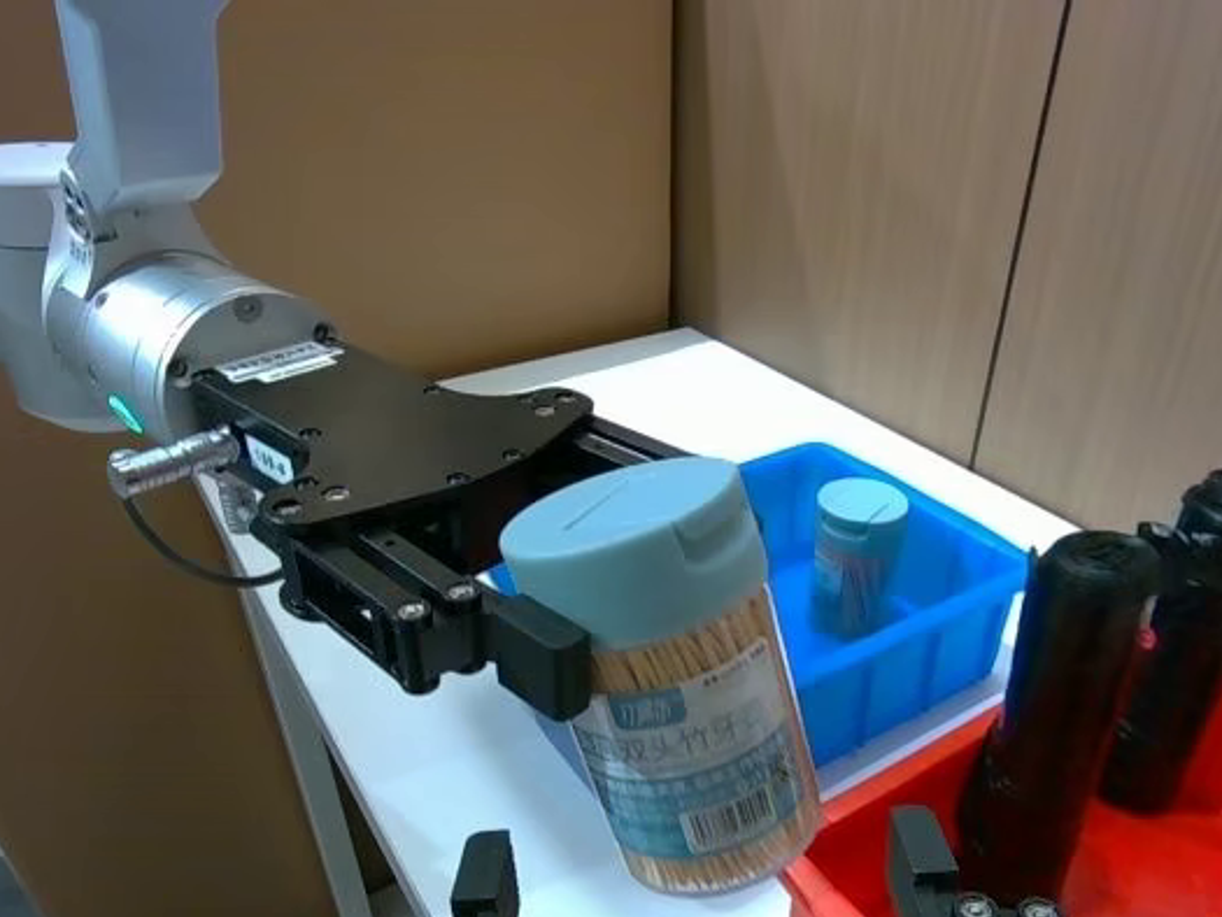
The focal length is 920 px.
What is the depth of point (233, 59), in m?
0.636
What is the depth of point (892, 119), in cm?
66.2
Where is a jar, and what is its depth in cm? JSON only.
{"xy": [673, 676], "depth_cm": 16.6}
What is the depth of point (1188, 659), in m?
0.373
